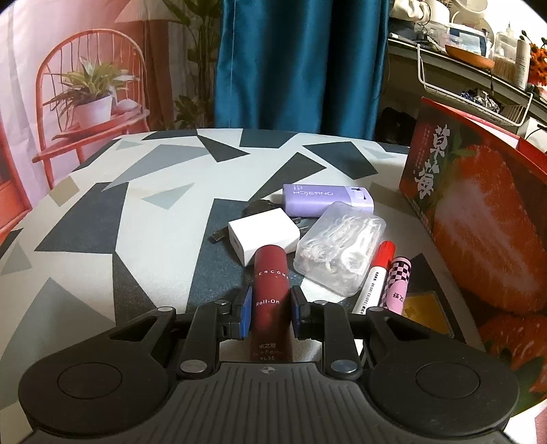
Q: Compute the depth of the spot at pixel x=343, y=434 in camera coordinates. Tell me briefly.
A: I'd say 3.7cm.
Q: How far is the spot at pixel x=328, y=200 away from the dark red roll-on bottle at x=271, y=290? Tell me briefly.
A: I'd say 13.0cm.
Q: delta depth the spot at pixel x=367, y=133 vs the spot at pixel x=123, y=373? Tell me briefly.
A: The spot at pixel x=367, y=133 is 60.3cm farther back.
